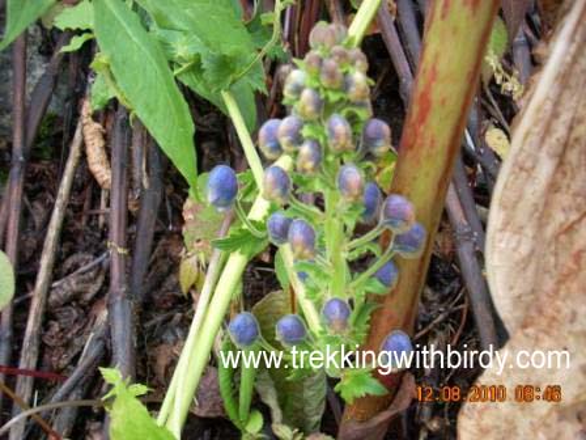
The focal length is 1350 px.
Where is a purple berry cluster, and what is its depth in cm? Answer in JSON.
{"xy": [328, 201], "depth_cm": 44.3}
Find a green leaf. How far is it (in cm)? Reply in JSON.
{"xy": [285, 386], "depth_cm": 54.9}
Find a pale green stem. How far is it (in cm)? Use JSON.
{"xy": [194, 331], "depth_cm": 51.5}
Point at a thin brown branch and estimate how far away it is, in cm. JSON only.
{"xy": [119, 252], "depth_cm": 58.7}
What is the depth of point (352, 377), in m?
0.461
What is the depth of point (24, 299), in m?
0.612
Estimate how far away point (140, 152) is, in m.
0.616
